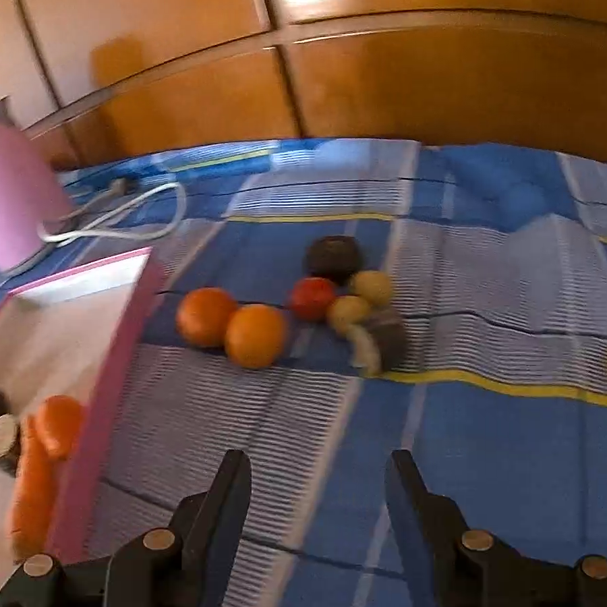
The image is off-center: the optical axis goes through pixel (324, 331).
> Report x, y, z in millimetres for the carrot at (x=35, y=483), relative to the camera, with axes x right, y up, z forward.
[-160, -76, 187]
